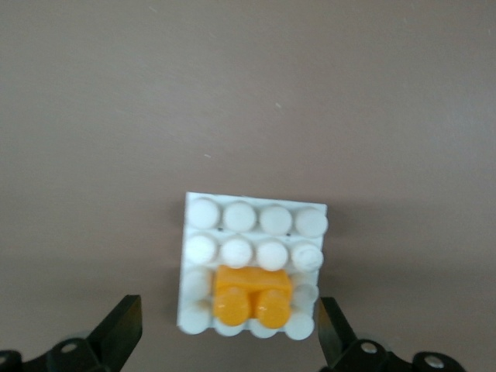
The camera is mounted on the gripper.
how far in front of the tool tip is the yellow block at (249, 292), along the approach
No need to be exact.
About 7 cm
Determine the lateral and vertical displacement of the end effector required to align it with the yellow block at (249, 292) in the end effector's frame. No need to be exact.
1 cm to the right, 3 cm down
